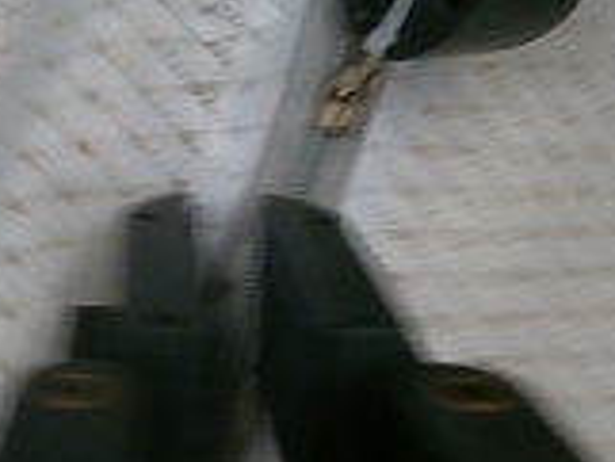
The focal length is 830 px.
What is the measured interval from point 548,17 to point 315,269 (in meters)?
0.048

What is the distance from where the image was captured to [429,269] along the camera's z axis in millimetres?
120

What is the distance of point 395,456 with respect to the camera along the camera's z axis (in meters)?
0.063

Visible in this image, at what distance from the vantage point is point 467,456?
0.055m

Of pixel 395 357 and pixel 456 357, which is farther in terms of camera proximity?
pixel 456 357

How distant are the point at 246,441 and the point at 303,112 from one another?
0.043 metres

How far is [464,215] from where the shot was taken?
128mm

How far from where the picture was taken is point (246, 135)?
0.108m

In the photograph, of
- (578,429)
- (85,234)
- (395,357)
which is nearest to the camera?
(395,357)

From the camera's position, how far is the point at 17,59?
0.111 metres

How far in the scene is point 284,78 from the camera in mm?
111

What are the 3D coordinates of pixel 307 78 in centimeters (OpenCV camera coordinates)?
(0.0, -2.0, 11.2)

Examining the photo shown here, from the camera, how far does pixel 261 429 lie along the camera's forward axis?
10.1cm

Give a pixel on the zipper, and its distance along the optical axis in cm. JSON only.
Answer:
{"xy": [296, 135], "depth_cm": 11.0}

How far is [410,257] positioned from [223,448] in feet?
0.123

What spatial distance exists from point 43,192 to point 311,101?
3.7 centimetres

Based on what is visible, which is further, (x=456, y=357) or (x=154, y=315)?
(x=456, y=357)

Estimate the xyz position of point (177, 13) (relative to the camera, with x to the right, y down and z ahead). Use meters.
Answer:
(-0.019, -0.031, 0.118)
